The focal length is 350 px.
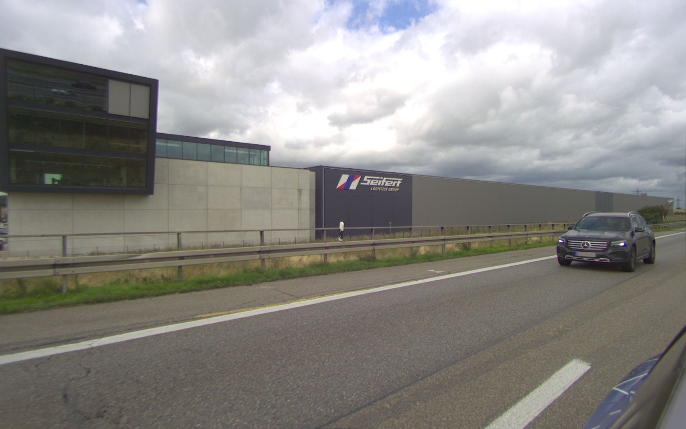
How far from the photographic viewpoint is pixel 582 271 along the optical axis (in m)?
9.28

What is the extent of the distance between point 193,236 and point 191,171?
10.7 metres

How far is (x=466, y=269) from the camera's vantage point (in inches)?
380

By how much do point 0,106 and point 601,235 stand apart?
58157 millimetres

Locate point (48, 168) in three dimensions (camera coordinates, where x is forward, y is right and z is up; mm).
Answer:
(65489, -53465, 7462)

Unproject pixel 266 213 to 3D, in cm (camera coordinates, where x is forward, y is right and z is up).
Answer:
(6873, -1400, -60)

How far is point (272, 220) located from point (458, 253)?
193 feet

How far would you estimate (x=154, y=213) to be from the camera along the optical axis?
186 ft

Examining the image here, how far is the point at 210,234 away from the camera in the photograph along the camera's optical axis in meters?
62.2

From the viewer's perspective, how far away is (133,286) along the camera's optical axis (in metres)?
22.2

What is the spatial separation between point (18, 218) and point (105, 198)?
1003 cm

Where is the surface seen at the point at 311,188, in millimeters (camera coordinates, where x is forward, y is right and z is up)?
(78003, -5855, 4648)

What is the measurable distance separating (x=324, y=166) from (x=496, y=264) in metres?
67.9

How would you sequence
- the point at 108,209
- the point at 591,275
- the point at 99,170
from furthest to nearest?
the point at 99,170, the point at 108,209, the point at 591,275

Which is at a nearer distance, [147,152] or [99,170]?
[147,152]

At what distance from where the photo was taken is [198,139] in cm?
6626

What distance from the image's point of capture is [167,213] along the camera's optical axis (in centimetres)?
5799

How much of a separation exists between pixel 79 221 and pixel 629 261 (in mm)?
60977

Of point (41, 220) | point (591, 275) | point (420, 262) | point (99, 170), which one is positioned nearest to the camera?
point (591, 275)

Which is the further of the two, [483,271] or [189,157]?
[189,157]

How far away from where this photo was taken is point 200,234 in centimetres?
6121

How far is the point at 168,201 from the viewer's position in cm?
5797

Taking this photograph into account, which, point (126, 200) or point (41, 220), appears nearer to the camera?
point (41, 220)
